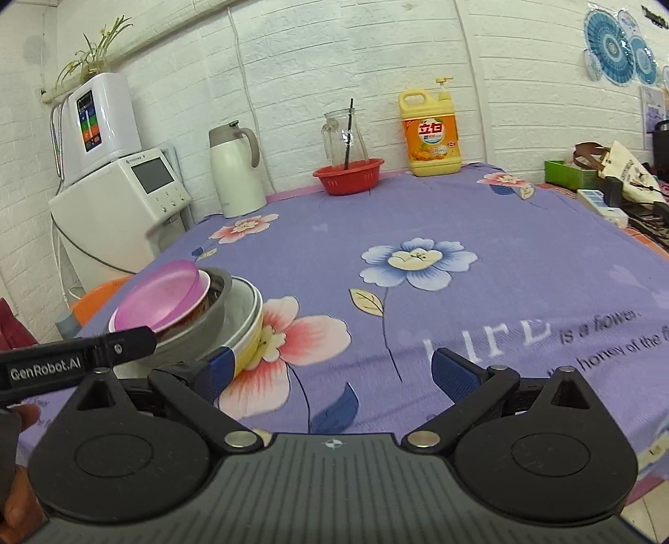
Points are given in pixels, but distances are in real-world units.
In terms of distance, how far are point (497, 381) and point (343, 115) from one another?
2.426 feet

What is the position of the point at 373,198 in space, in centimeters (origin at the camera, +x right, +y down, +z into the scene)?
(7.8, -16.1, 65.2)

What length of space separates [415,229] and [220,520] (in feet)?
1.474

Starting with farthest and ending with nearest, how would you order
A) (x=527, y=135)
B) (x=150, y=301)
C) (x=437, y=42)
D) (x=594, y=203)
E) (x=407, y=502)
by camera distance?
(x=527, y=135) → (x=437, y=42) → (x=594, y=203) → (x=150, y=301) → (x=407, y=502)

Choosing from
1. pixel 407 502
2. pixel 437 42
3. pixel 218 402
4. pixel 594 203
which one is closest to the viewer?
pixel 407 502

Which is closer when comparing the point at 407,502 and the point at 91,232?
the point at 407,502

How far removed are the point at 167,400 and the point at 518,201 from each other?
0.559m

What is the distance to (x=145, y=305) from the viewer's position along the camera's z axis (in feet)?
0.901

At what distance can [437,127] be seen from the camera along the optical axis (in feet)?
2.300

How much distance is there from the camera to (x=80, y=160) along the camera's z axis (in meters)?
0.650

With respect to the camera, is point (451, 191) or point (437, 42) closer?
point (451, 191)

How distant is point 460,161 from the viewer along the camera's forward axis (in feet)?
2.428

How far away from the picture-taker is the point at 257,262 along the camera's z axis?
1.519 ft

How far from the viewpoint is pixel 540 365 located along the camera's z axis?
17.8 centimetres

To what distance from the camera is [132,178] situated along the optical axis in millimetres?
673

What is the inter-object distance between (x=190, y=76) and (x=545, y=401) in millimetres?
1064

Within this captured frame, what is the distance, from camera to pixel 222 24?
668mm

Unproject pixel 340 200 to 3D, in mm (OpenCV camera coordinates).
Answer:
(10, -168, 701)

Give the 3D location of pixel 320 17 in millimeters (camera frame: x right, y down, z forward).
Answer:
(-46, -729, 667)

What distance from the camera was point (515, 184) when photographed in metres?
0.562

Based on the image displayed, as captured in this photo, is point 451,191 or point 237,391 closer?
point 237,391

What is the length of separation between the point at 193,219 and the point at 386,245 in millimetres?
783

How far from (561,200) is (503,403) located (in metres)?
0.517
